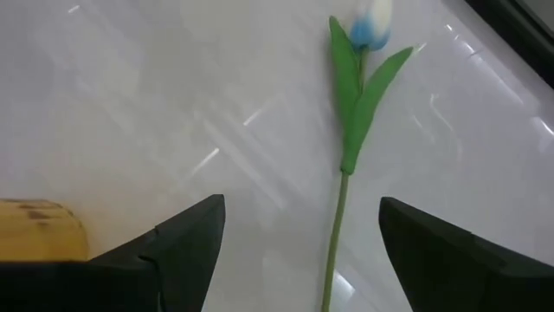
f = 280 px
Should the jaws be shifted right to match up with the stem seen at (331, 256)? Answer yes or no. Yes
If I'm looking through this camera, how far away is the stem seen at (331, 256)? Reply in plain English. Maybe 0.183 meters.
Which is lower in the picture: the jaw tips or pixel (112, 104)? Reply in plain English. The jaw tips are lower in the picture.
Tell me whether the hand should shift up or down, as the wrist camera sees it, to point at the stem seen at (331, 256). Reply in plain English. I'd say down.
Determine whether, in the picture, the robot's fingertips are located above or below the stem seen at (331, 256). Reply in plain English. In the picture, the robot's fingertips are above the stem seen at (331, 256).
